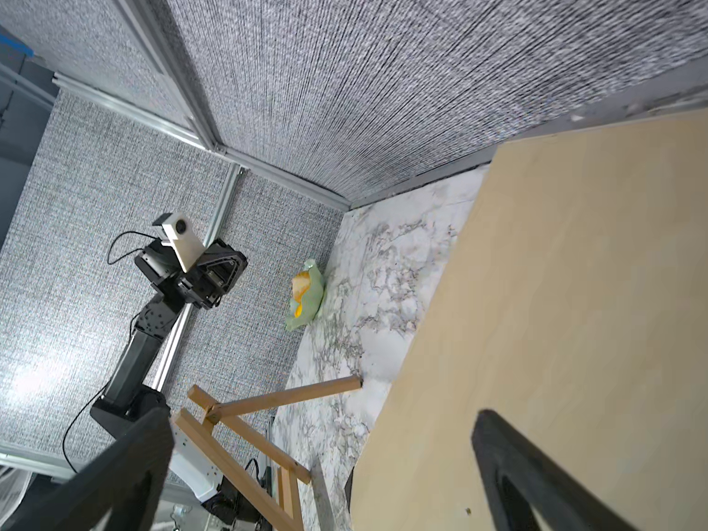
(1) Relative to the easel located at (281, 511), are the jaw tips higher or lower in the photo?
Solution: Higher.
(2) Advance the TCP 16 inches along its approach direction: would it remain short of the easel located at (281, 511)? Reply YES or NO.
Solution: NO.
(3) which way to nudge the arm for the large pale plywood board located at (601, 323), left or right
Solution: Right.
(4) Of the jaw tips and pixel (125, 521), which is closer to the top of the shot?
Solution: The jaw tips.
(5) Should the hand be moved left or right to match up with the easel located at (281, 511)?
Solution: Left.
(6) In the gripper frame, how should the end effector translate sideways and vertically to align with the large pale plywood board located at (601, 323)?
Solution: 6.8 inches right, then 1.4 inches down.
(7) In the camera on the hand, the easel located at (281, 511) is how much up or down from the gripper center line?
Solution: 16.0 inches down.
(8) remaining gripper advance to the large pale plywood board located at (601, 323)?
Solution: 3.7 inches.
